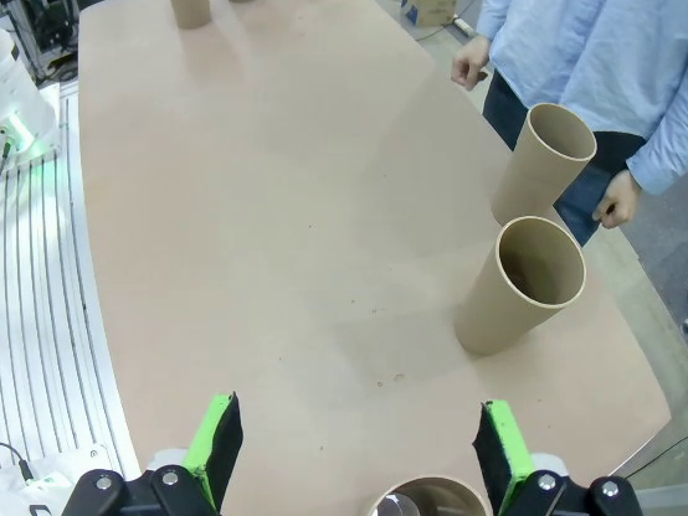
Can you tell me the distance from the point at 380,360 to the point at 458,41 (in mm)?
2322

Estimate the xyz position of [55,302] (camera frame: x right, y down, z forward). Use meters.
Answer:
(-0.456, 0.068, 0.598)

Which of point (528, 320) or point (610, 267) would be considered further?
point (610, 267)

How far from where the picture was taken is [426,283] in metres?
0.510

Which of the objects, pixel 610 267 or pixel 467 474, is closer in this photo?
pixel 467 474

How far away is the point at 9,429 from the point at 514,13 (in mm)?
1047

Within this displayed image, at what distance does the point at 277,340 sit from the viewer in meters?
0.465

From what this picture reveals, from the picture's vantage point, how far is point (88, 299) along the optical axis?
60.6 cm

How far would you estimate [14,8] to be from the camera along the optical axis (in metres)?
1.565

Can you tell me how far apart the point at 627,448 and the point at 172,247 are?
1.985ft

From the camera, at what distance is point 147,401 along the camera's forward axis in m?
0.421

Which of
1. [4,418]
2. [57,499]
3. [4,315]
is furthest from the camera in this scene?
[4,315]

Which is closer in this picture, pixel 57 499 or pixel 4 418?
pixel 57 499

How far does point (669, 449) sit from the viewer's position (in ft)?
4.114

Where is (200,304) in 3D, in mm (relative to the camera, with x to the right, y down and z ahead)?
(-160, 52, 478)

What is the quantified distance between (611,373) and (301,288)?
0.395 metres

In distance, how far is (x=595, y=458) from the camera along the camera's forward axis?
41.6cm

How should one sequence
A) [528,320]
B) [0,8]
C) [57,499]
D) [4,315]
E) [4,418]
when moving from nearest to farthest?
[528,320]
[57,499]
[4,418]
[4,315]
[0,8]

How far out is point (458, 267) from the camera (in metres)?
0.523

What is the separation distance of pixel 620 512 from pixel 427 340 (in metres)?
0.410

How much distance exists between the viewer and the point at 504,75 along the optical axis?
0.715 meters

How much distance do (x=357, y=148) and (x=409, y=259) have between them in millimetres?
183

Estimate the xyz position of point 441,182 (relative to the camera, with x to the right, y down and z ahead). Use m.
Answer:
(0.132, -0.101, 0.585)
